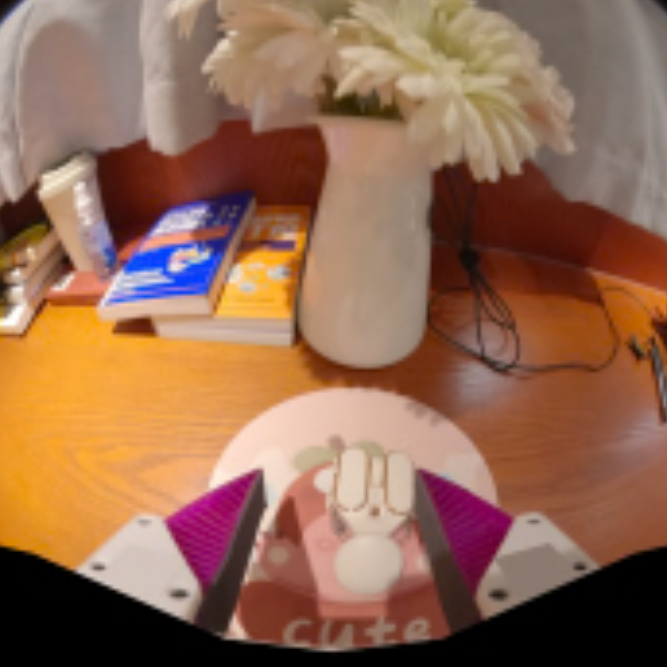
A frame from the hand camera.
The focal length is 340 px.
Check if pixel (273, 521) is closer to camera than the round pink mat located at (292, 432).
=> Yes.
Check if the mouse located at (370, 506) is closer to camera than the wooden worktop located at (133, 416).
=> Yes.
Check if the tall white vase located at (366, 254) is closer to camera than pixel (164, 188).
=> Yes.
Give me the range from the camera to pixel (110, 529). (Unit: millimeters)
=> I'd say 197 mm.
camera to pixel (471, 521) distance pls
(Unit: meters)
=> Estimated at 0.100 m.
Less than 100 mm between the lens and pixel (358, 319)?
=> No.
